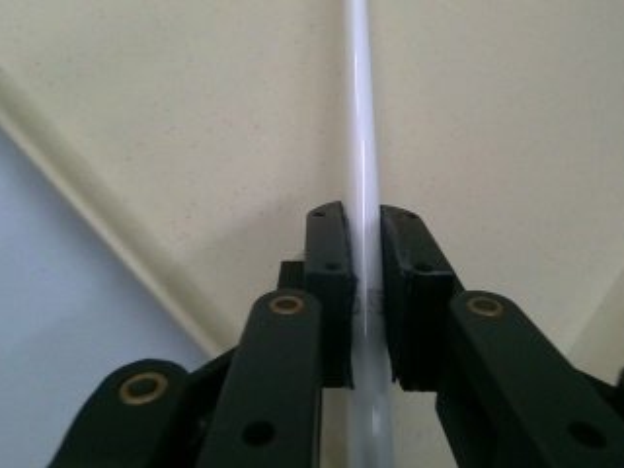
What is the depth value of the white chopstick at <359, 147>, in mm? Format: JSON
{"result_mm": 112}
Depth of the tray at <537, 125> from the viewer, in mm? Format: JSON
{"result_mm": 141}
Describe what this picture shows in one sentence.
A black two-fingered gripper has a thin, glossy white rod between its jaws, above a speckled cream surface with a raised edge and a pale blue area beyond it.
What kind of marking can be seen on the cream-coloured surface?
small dark specks
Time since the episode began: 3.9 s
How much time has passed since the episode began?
3.9 s
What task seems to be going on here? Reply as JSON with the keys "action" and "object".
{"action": "gripping", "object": "thin white rod"}
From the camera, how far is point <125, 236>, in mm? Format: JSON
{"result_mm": 101}
